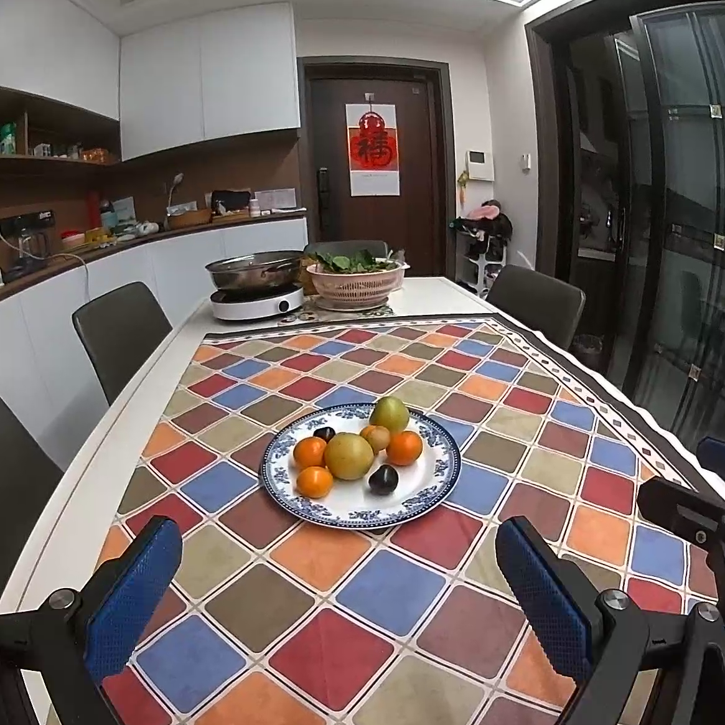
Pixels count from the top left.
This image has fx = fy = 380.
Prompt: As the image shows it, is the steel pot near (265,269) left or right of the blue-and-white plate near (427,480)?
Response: left

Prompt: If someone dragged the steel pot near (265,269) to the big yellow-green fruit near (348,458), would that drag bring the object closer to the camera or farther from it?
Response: closer

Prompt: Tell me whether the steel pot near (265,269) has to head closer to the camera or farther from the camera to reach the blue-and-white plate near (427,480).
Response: closer

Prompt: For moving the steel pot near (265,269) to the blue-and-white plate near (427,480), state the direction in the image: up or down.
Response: down

